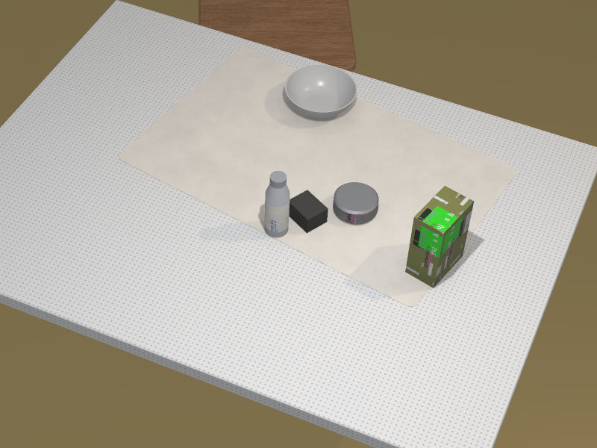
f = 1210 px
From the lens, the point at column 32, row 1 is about 4.25m away.
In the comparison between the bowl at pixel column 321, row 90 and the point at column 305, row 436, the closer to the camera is the bowl at pixel column 321, row 90.
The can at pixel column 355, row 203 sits 2.26m from the camera.
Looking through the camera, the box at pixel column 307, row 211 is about 2.24m away.
